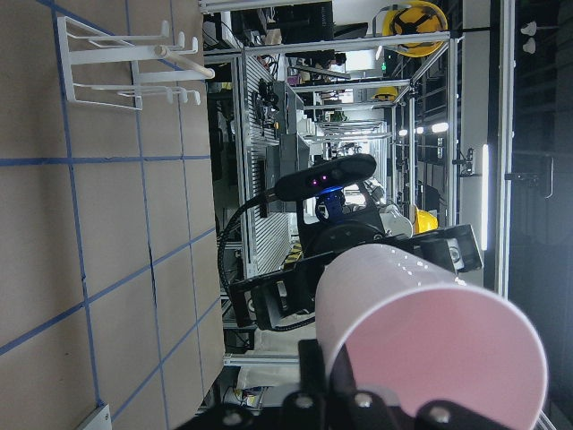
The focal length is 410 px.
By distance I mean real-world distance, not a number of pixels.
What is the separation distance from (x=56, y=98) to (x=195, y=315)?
2.364 feet

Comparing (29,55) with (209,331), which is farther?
(209,331)

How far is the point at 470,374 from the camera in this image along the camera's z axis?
0.183 meters

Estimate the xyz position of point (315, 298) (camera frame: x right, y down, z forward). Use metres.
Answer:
(0.012, 0.041, 0.203)

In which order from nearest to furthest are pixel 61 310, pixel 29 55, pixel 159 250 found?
pixel 29 55, pixel 61 310, pixel 159 250

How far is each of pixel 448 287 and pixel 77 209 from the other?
71.3 centimetres

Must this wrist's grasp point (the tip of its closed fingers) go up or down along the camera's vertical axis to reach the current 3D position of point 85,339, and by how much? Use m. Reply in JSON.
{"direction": "down", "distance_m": 0.165}

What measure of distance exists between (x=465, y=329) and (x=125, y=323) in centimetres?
82.4

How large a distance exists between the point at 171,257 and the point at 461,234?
2.995 feet

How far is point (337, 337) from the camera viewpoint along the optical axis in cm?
13.6

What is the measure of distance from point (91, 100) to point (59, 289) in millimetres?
344

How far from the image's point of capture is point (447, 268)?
231mm

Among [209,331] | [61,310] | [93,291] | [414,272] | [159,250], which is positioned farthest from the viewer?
[209,331]

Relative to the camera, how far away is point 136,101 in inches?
36.19

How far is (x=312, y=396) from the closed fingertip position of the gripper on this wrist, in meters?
0.045

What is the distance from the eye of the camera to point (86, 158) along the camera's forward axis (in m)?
0.746

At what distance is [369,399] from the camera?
11.2 centimetres

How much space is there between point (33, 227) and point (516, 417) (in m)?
0.662

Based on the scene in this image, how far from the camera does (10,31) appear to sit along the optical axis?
0.581 m

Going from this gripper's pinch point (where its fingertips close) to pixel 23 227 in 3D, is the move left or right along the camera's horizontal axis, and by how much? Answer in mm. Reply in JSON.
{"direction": "left", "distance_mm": 399}

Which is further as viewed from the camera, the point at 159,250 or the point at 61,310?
the point at 159,250

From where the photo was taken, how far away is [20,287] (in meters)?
0.590

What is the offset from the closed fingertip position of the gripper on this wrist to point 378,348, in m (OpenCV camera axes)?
(0.032, 0.008, 0.045)

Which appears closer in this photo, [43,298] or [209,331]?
[43,298]

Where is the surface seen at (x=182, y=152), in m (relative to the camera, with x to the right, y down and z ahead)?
(-0.296, -0.168, 1.133)

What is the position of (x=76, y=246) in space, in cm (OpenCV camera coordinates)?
(-37.2, 5.7, 72.0)

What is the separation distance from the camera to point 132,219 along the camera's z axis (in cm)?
90.9
